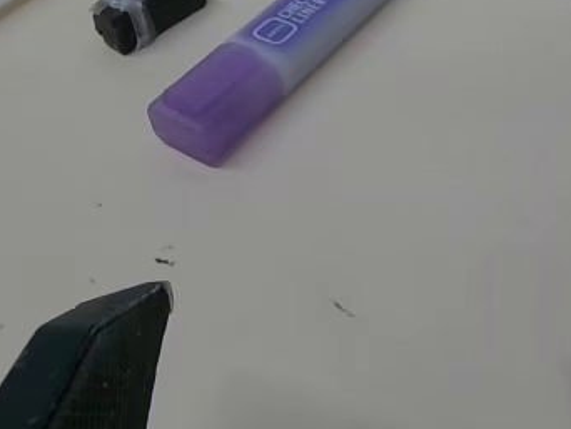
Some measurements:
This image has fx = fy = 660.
**Question:** I'm wondering how far point (338, 39) is from point (221, 54).
a. 8.0 centimetres
b. 14.9 centimetres
c. 4.4 centimetres
**Answer:** c

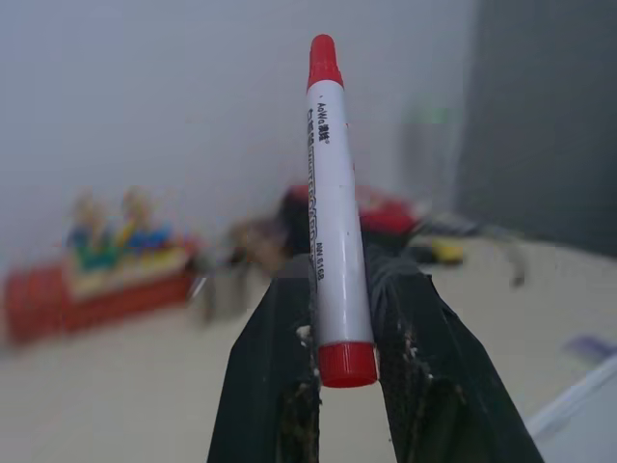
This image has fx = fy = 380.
**Question:** I'm wondering how far point (382, 288) is from point (488, 71).
a. 61.2 centimetres
b. 98.7 centimetres
**Answer:** b

